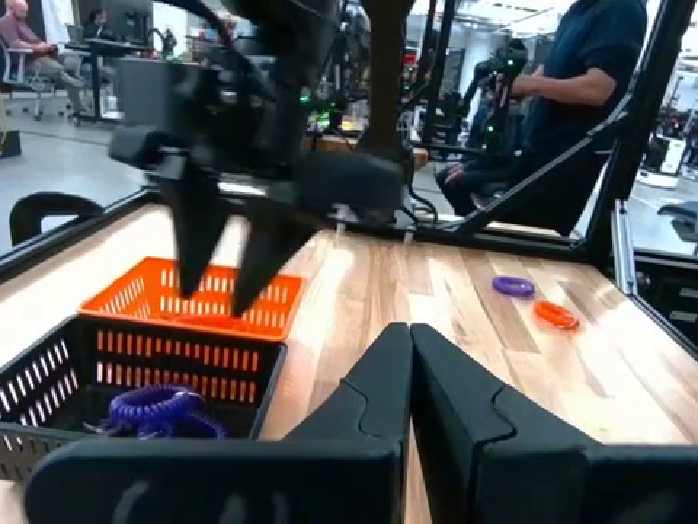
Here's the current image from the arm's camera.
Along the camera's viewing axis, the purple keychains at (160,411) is 295 millimetres out.
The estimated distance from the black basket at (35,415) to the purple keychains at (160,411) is 84 millimetres.
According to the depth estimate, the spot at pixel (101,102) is 3663 millimetres from the camera.
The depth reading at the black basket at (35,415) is 306 millimetres.
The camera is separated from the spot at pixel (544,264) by 728 millimetres.
